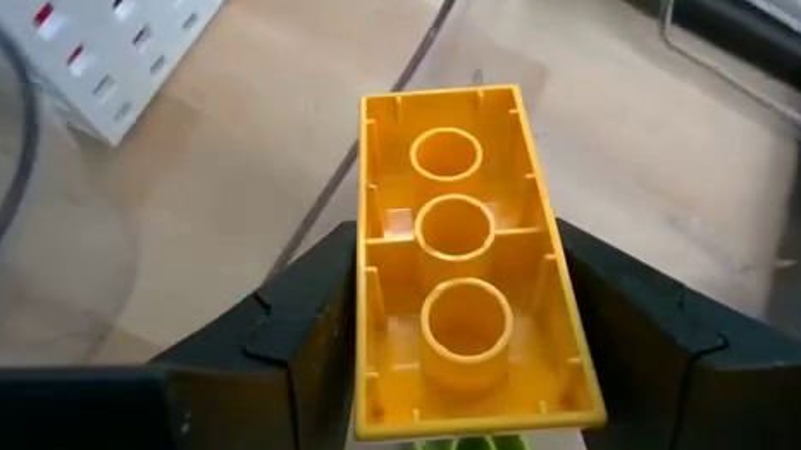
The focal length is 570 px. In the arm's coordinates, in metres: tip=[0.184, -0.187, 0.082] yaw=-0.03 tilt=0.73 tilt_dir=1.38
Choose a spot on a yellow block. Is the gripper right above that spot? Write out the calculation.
Yellow block: at (474, 362)
Going straight down, the gripper lands at: (462, 253)
Error right in the picture ≈ -0.005 m, ignoring height (the point only appears right of the landing spot because of the viewpoint)
Error up in the picture ≈ -0.020 m
Picture right, in the arm's axes = (cos(yaw), sin(yaw)) = (cos(-0.03), sin(-0.03)) = (1.000, -0.030)
Picture up, in the arm's axes = (-sin(yaw), cos(yaw)) = (0.030, 1.000)
Move = error right × picture right + error up × picture up = -0.005 × (1.000, -0.030) + (-0.020) × (0.030, 1.000) = (-0.006, -0.020) m
New position = tip + move = (0.184, -0.187) + (-0.006, -0.020) = (0.178, -0.207) m
Distance to move = √((-0.006)² + (-0.020)²) = 0.021 m
Lined up (within 0.02 m)? 0.021 ≥ 0.02, so no
